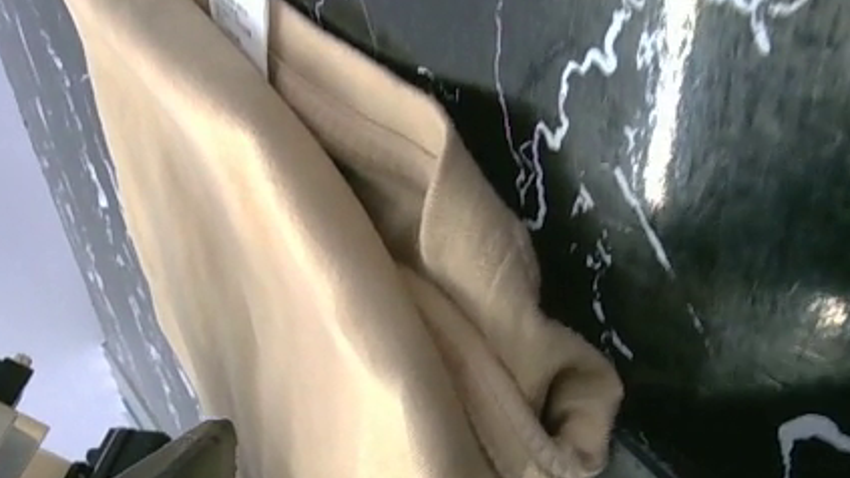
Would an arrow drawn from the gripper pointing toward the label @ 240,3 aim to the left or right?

left

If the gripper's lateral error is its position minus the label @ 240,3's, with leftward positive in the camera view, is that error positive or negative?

negative

